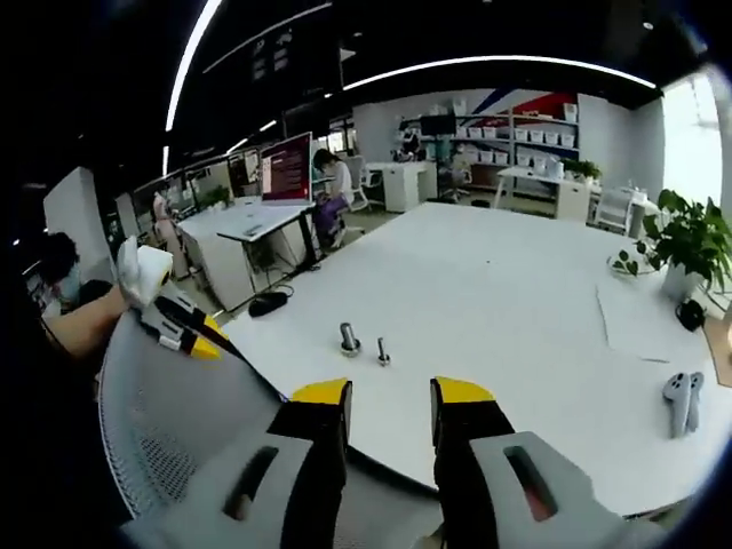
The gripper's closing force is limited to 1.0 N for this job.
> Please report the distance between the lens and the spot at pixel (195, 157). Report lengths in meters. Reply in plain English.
About 3.90 meters.
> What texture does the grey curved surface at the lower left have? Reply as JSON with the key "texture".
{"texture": "mesh"}
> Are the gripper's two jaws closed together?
No, there is an open gap between the two jaws.
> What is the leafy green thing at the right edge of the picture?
A potted plant
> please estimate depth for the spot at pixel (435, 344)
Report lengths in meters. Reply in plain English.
Looks like 0.41 meters.
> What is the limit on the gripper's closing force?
1.0 N
